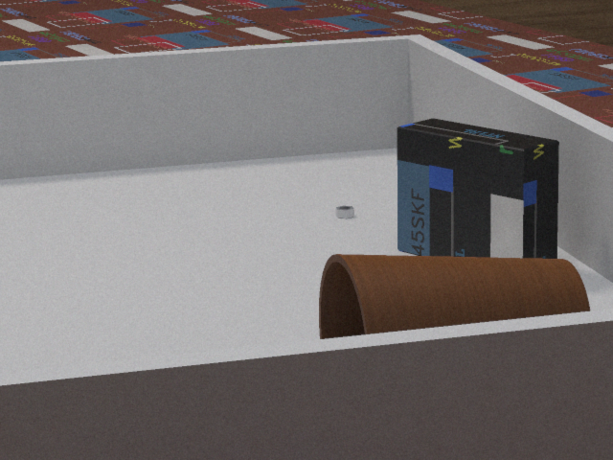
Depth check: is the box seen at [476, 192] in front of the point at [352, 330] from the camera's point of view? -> No
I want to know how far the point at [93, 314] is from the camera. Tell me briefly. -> Approximately 95.5 centimeters.
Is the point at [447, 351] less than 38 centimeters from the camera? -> No
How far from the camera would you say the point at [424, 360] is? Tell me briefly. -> That's 68.3 centimeters.
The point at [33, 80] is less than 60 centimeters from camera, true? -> No
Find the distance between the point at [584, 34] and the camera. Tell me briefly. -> The camera is 448.4 centimeters from the point at [584, 34].
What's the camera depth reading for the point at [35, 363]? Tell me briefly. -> 88.6 centimeters or so.
